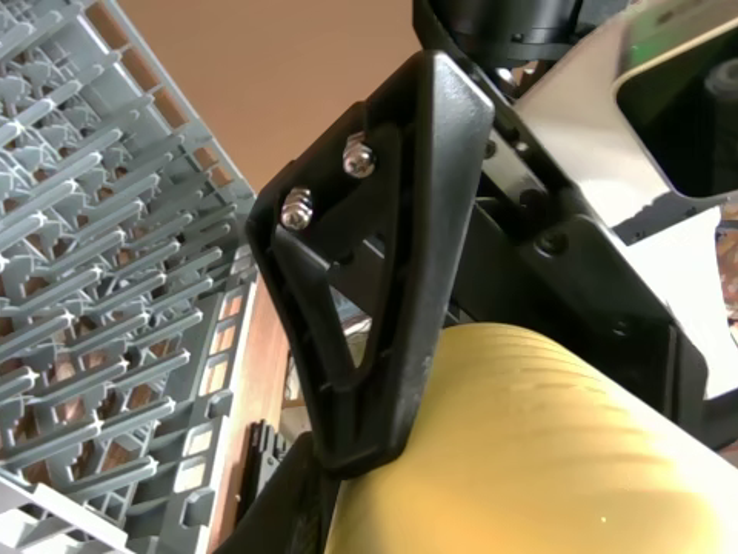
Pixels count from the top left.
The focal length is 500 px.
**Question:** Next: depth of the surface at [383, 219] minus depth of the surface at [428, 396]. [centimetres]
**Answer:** It's 2.8 cm deeper.

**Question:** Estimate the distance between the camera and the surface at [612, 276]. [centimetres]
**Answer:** That's 14.2 cm.

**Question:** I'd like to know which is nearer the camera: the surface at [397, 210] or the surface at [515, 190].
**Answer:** The closer one is the surface at [397, 210].

